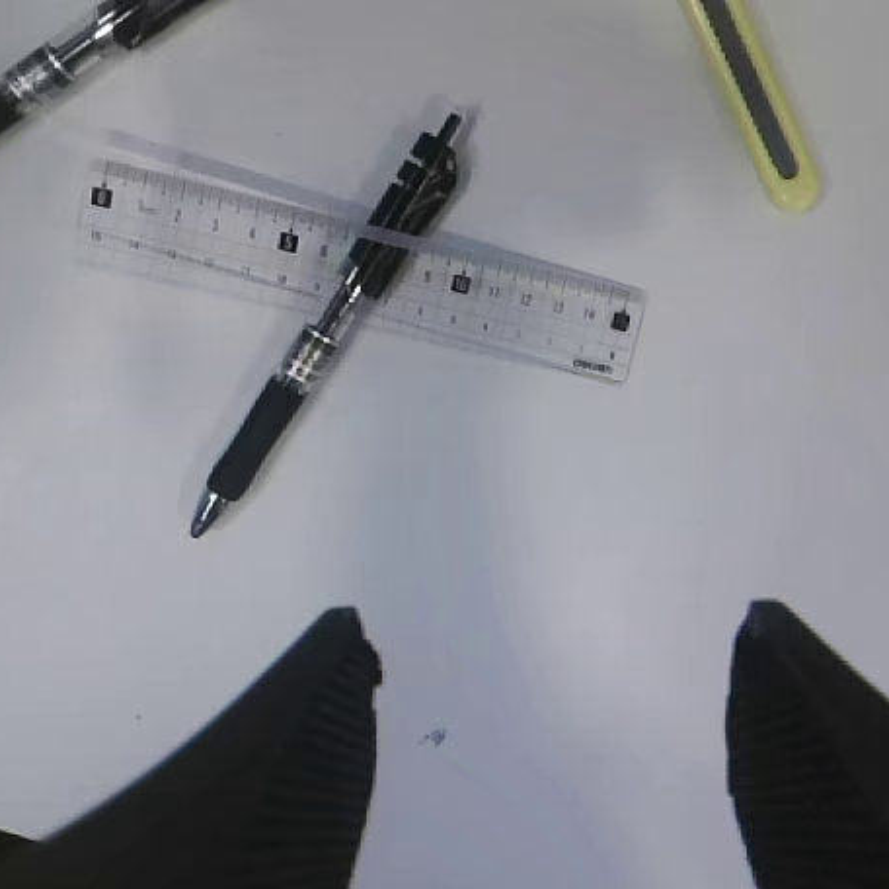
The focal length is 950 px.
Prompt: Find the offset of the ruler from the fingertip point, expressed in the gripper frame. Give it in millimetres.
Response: left: 101 / up: 14 / forward: 172

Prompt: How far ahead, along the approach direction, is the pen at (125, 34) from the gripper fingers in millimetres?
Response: 196

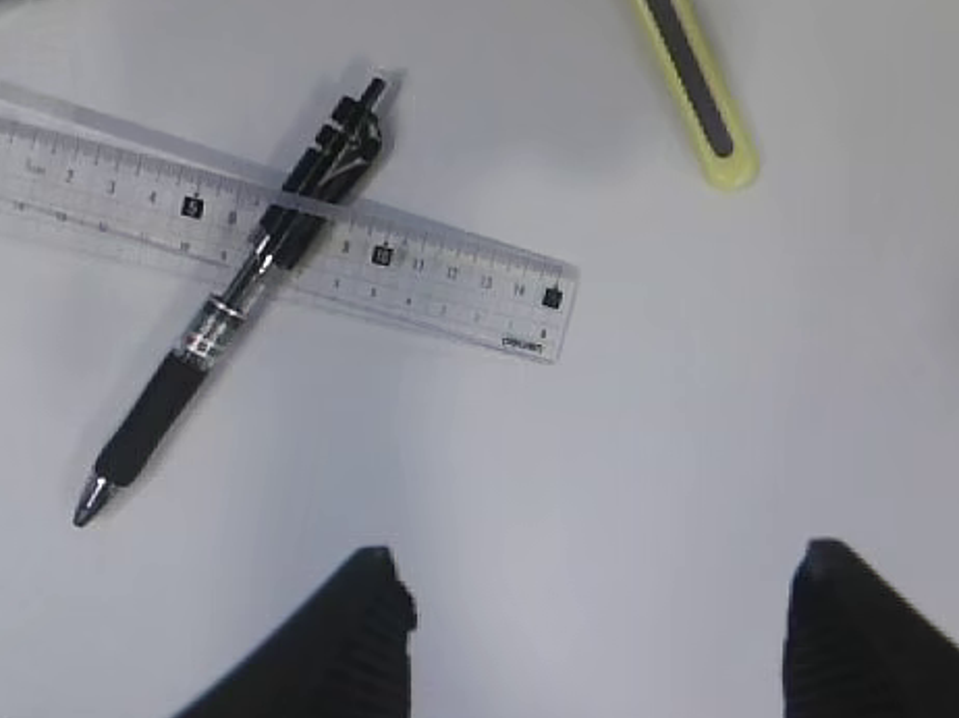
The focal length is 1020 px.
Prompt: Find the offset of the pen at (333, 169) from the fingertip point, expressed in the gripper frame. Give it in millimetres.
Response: left: 68 / up: 5 / forward: 178

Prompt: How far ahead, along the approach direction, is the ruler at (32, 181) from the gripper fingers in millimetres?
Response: 162

